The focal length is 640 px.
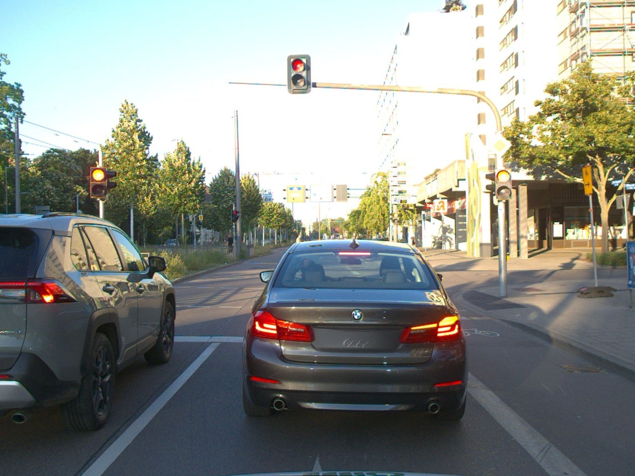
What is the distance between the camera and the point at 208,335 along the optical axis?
1000 centimetres

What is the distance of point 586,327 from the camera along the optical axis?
10004 millimetres

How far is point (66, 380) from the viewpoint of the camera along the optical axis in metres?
4.43

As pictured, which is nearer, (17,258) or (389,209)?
(17,258)

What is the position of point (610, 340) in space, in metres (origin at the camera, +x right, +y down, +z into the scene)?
(4.03, 1.34, 8.82)

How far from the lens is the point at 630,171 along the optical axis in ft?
120

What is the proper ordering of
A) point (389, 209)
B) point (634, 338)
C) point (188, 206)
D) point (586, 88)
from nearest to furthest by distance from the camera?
point (634, 338), point (586, 88), point (188, 206), point (389, 209)

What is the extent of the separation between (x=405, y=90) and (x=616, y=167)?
2471 centimetres

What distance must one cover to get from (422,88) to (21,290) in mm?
13695

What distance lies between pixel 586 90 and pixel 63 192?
2438 inches

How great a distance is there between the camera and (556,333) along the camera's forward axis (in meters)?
9.60

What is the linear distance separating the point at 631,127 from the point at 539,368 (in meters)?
32.0

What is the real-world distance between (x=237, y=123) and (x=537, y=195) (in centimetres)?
2410

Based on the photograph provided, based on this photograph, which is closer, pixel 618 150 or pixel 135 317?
pixel 135 317

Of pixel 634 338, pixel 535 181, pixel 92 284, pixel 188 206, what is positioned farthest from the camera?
pixel 535 181

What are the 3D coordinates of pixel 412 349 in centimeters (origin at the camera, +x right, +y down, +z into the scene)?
(67, 75, 451)

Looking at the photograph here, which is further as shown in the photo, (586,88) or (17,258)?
(586,88)

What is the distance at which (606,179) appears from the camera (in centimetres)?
3637

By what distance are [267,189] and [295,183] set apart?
3380mm

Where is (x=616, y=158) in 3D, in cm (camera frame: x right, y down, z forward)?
(1702, -430, 3633)

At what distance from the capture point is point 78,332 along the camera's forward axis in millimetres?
4599

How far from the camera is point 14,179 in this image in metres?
69.6

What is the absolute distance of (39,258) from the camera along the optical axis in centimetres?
433
